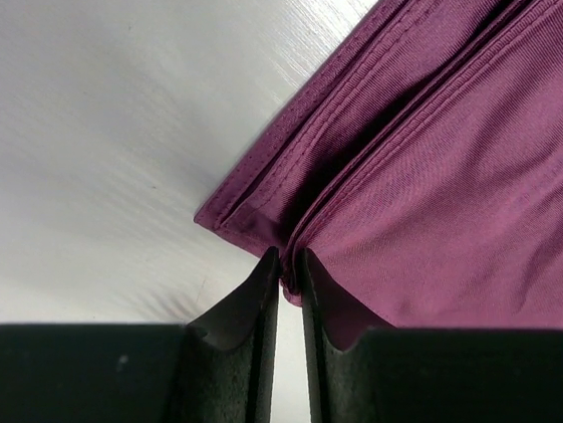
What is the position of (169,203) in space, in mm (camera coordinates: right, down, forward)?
(-41, -3, 144)

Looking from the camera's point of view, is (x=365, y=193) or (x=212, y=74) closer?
(x=212, y=74)

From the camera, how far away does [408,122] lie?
130 mm

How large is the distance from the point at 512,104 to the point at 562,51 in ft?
0.07

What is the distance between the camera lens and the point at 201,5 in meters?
0.10

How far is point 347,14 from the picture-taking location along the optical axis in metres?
0.11

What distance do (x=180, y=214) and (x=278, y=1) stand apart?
0.08 meters

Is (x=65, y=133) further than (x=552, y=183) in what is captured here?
No

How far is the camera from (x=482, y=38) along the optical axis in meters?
0.12

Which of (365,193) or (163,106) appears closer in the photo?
(163,106)

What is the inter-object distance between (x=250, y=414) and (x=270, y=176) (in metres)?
0.09

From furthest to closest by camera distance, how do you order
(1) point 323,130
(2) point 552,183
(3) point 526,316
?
(3) point 526,316 → (2) point 552,183 → (1) point 323,130

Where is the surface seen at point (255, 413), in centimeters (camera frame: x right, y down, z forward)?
(-0.4, 3.3, 6.5)

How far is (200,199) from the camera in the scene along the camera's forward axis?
144mm

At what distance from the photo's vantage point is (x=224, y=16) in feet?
0.35

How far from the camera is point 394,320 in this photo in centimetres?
19.9

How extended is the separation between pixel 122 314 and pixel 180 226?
62 millimetres

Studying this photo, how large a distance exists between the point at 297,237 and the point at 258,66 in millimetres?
67

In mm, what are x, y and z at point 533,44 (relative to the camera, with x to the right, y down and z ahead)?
(79, -53, 119)

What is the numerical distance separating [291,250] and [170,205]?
0.05m

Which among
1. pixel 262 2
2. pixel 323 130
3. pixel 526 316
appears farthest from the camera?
pixel 526 316

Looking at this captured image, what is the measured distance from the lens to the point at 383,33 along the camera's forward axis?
11.2 cm

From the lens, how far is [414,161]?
0.14m
